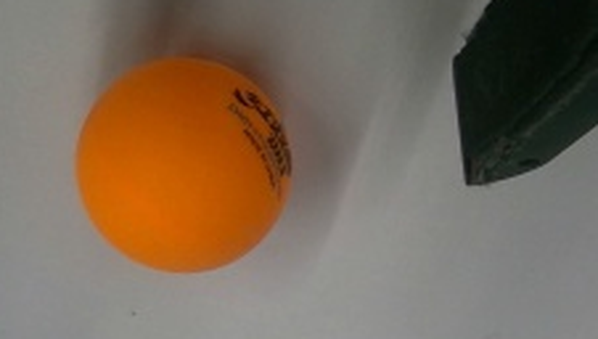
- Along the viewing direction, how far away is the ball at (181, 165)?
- 3.7 in.
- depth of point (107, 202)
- 3.9 in.
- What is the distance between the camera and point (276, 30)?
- 4.9 in.
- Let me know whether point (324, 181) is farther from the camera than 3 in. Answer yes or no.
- Yes.
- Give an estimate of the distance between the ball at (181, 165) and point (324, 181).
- 1.8 in.
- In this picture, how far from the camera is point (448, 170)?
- 5.1 in.
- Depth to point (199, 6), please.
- 4.9 in.
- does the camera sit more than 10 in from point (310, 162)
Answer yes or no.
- No.
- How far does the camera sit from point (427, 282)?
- 5.5 in.
